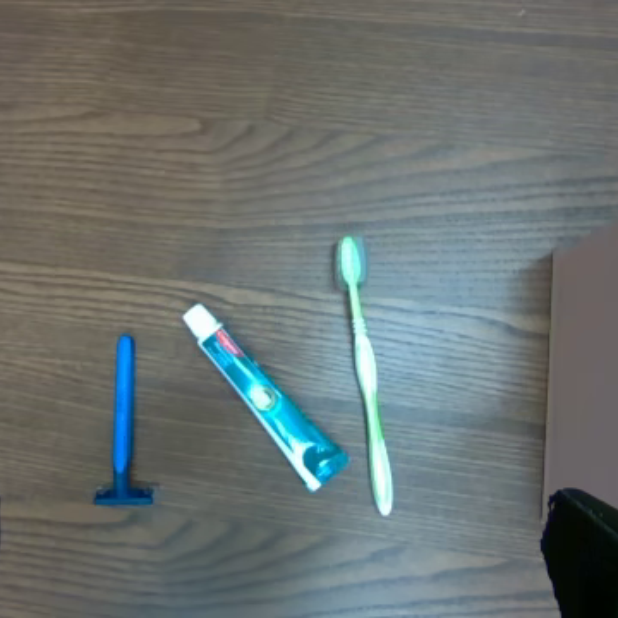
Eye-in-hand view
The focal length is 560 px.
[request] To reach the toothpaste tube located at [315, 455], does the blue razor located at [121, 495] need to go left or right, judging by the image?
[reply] right
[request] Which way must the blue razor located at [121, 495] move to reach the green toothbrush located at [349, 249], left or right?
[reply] right
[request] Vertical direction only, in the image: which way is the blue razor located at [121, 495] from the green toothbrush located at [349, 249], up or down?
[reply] down
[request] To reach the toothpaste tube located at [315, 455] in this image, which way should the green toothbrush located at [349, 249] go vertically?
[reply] down
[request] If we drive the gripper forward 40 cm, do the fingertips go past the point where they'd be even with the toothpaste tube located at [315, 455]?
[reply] yes
